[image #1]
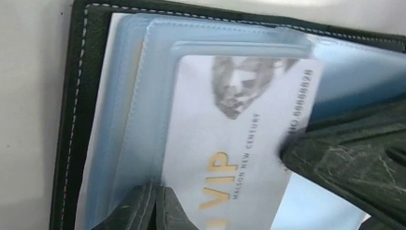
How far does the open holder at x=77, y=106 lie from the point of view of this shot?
Approx. 4.8 inches.
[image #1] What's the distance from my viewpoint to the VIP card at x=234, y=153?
Approx. 6.1 inches.
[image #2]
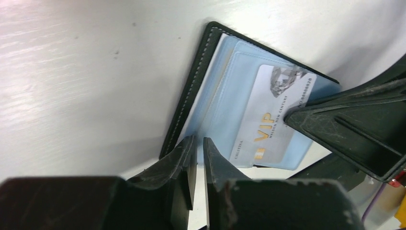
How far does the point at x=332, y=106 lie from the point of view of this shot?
Approx. 6.2 inches.
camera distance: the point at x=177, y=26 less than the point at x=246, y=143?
Yes.
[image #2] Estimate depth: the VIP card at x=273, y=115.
Approx. 6.6 inches.
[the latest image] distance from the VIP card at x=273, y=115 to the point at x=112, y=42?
Approx. 4.9 inches.
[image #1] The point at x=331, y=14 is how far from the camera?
Approx. 7.2 inches.
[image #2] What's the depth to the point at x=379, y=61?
Approx. 9.0 inches.
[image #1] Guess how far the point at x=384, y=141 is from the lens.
Approx. 5.8 inches.
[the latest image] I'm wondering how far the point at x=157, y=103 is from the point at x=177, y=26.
Approx. 1.8 inches.
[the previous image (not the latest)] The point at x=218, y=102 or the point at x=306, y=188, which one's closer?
The point at x=218, y=102.
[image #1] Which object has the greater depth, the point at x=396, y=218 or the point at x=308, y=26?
The point at x=308, y=26.
